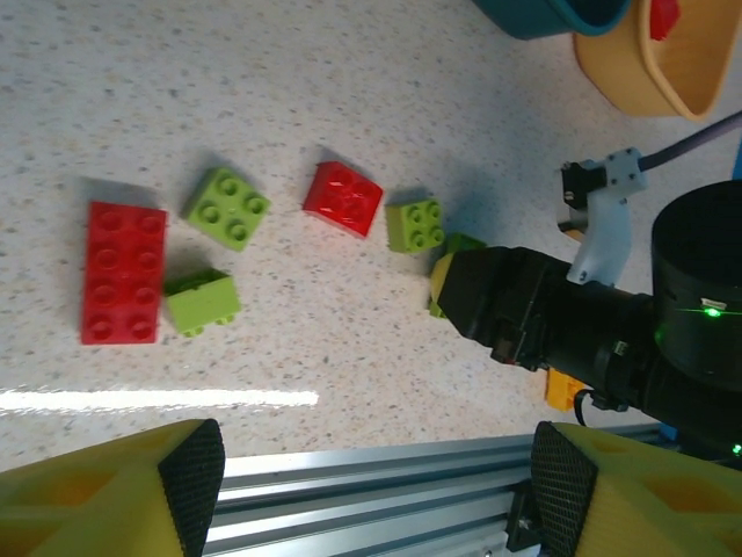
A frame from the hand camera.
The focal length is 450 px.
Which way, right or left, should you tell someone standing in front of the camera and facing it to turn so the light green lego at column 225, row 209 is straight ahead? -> Right.
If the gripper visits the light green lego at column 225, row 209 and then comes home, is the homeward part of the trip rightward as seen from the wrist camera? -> Yes.
